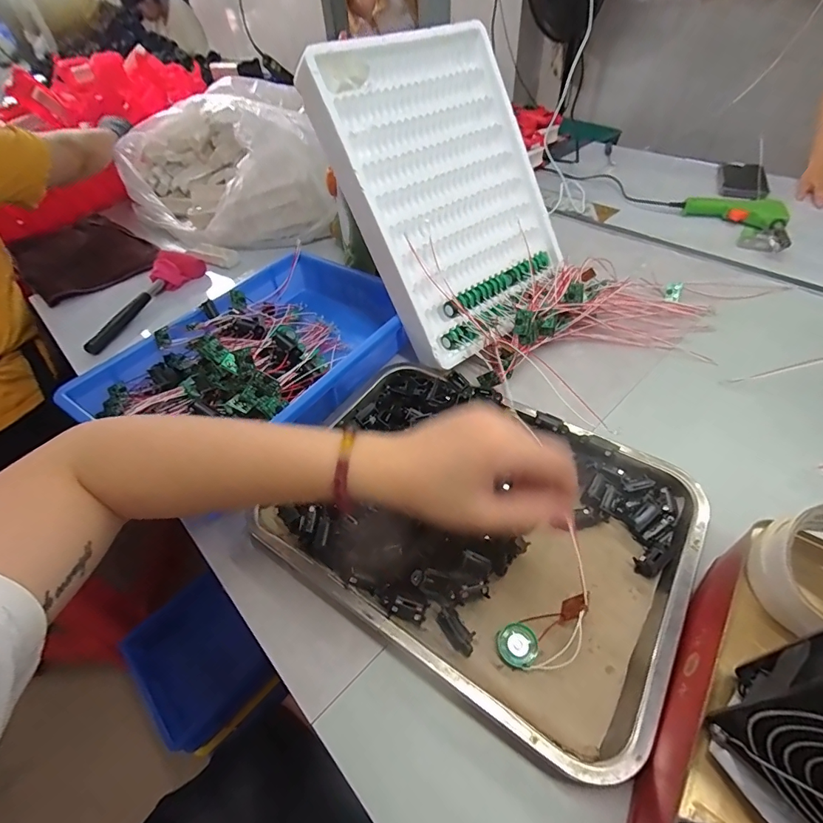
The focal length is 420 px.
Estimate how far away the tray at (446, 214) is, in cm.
50.9
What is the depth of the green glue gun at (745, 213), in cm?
71.5
